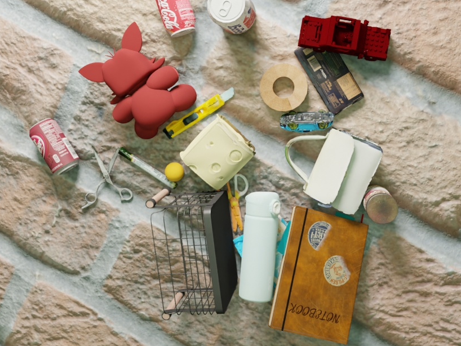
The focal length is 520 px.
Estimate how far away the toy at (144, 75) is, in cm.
103.3
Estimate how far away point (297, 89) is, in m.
1.015
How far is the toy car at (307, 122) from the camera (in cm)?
101.9
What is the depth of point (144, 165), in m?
1.094
